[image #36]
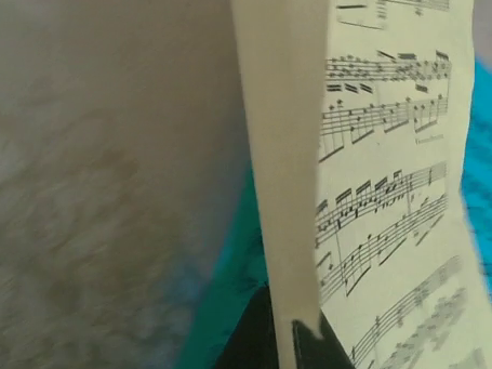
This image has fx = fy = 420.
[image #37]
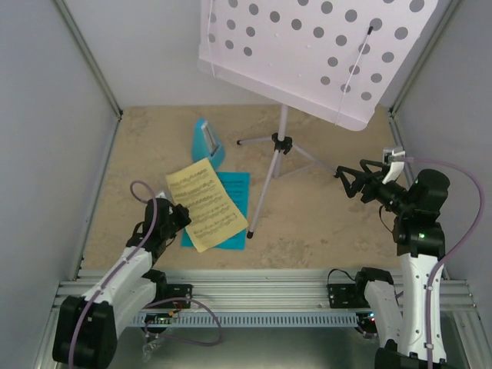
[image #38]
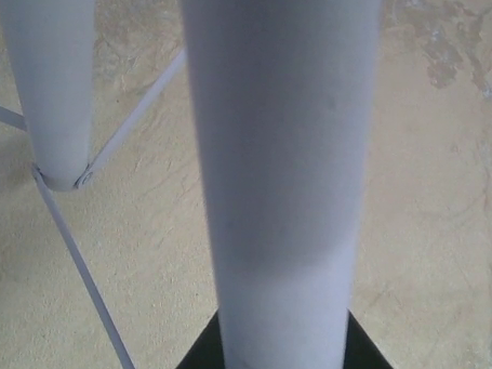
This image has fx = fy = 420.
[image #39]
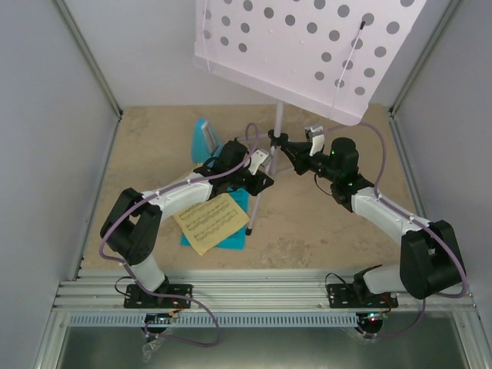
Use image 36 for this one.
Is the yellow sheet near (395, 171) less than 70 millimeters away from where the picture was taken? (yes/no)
no
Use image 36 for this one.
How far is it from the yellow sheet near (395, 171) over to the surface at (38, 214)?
That's roughly 126 millimeters.
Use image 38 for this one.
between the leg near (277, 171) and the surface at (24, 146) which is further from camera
That's the surface at (24, 146).
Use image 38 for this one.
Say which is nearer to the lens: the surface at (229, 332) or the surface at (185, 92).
I'd say the surface at (229, 332).
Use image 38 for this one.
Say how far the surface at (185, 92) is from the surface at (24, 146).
About 91 millimeters, straight-line.
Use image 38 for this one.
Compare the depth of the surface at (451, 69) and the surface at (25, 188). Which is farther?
The surface at (451, 69) is the more distant one.
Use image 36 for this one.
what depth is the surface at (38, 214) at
About 119 millimeters from the camera.
